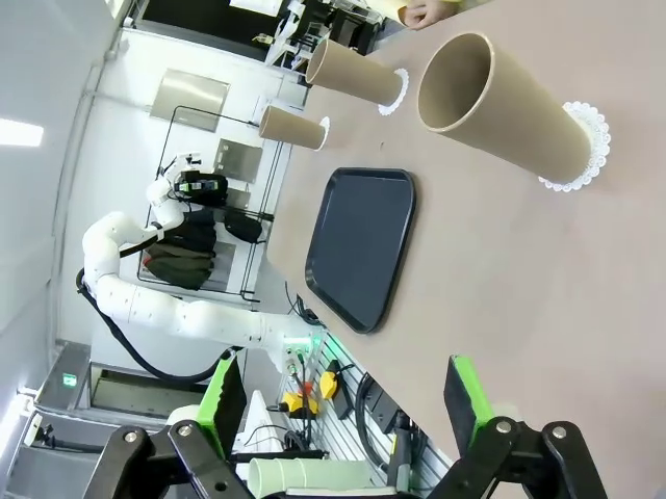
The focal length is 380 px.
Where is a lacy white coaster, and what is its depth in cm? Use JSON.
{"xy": [588, 116], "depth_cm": 28.9}
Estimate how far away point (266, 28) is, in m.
3.882
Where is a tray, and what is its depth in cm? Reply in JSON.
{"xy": [366, 212], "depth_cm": 65.8}
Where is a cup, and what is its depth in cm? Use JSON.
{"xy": [468, 83], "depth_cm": 28.6}
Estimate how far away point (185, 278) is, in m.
4.056
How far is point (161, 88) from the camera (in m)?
3.587
